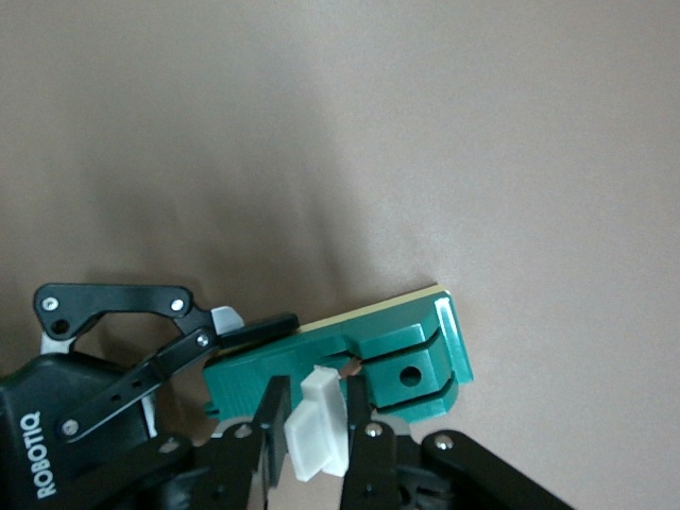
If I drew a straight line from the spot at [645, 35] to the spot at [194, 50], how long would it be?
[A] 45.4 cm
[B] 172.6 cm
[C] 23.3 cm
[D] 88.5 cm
C

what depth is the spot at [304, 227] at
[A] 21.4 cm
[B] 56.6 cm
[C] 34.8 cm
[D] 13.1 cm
A

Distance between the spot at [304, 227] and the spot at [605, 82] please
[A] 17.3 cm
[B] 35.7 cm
A

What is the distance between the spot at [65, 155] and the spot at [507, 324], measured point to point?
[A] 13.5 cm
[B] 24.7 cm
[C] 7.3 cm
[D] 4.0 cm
B

